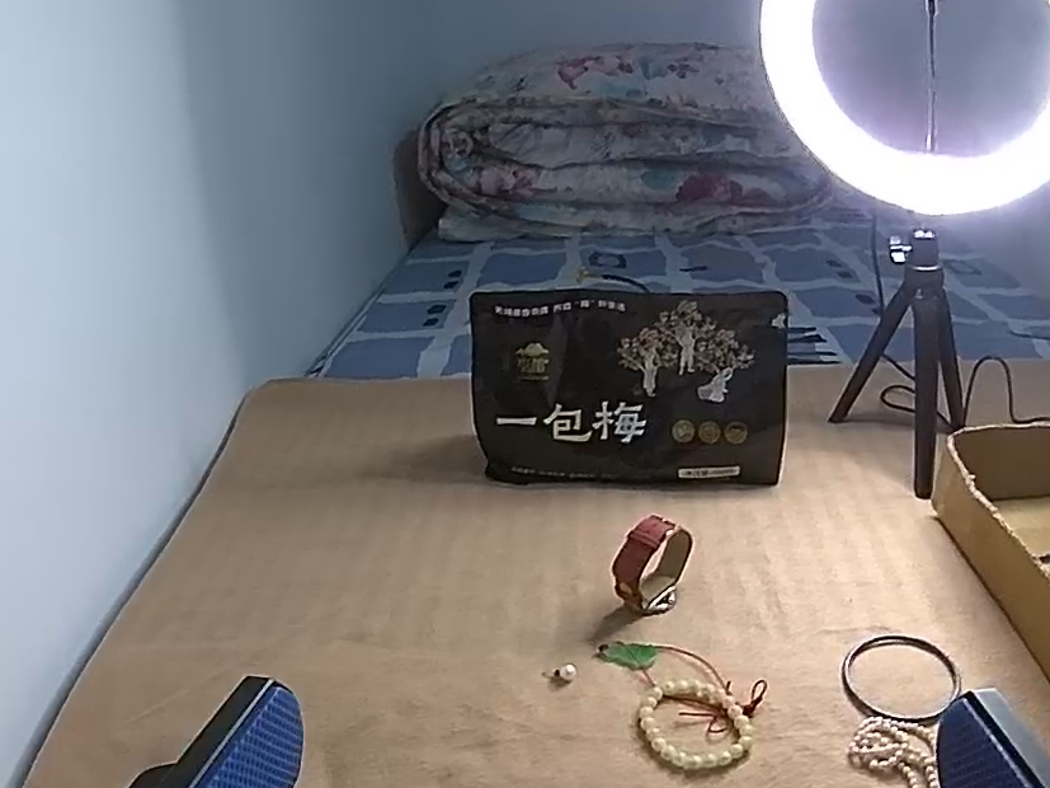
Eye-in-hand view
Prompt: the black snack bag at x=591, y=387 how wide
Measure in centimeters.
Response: It's about 14.3 cm across.

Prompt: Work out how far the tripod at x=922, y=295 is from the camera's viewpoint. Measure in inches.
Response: Approximately 22.5 in.

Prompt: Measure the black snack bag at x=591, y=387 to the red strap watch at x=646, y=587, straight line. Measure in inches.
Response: roughly 6.6 in

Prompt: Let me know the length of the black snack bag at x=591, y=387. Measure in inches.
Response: Somewhere around 9.3 in.

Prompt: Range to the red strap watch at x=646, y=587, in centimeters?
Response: It's about 49.3 cm away.

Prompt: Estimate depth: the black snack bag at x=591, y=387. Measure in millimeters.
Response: About 584 mm from the camera.

